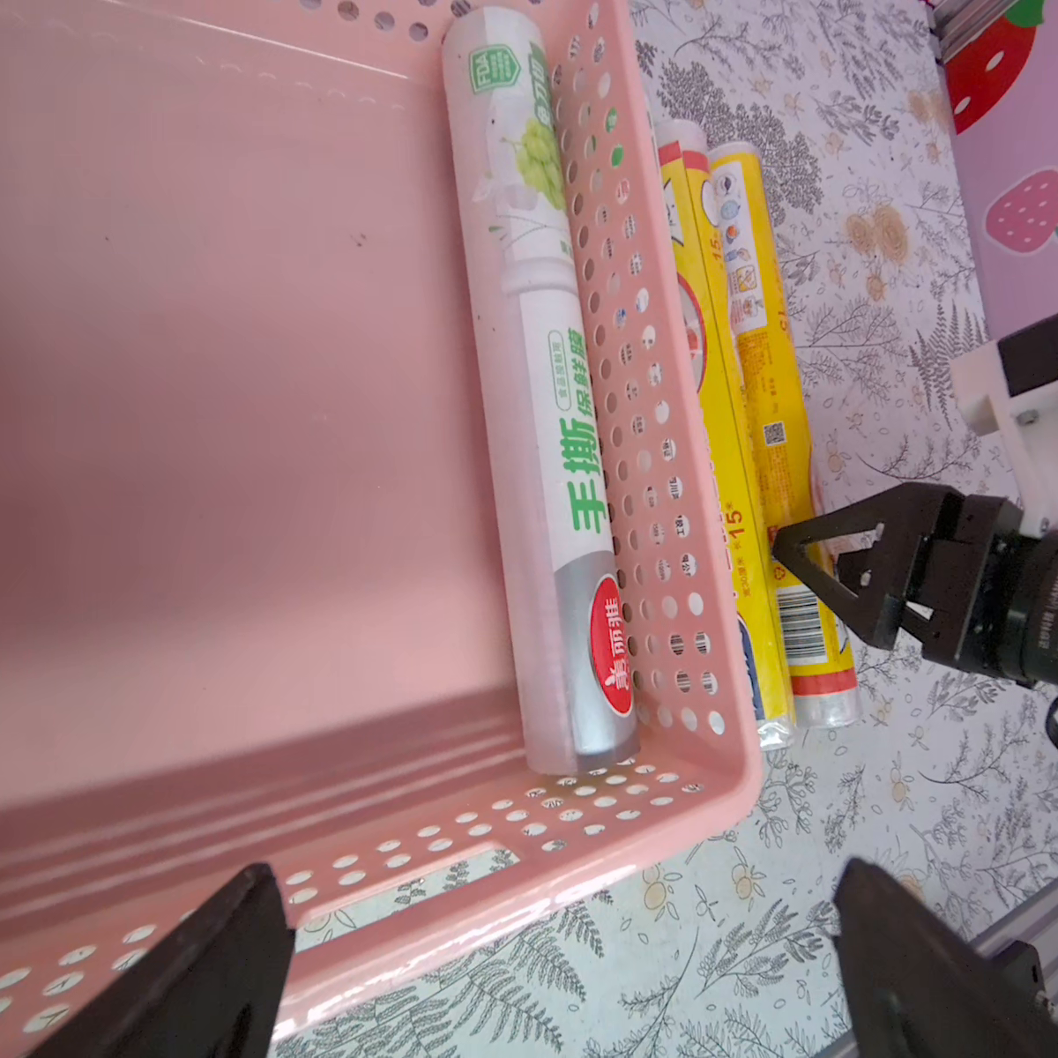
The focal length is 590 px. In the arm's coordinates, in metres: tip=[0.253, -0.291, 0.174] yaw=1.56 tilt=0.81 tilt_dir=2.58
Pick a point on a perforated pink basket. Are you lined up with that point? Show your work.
Perforated pink basket: at (129, 629)
Going straight down, the gripper lands at: (377, 755)
Gap right in the picture ~ -0.085 m
Gap up in the picture ~ 0.044 m
Picture right, in the arm's axes = (cos(yaw), sin(yaw)) = (cos(1.56), sin(1.56)) = (0.011, 1.000)
Picture up, in the arm's axes = (-sin(yaw), cos(yaw)) = (-1.000, 0.011)
Move = gap right * picture right + gap up * picture up = -0.085 * (0.011, 1.000) + 0.044 * (-1.000, 0.011) = (-0.045, -0.085) m
Goal = tip + move = (0.253, -0.291) + (-0.045, -0.085) = (0.208, -0.376) m
Length of the move = sqrt((-0.045)**2 + (-0.085)**2) = 0.096 m
Lined up (within 0.02 m)? 0.096 >= 0.02, so no
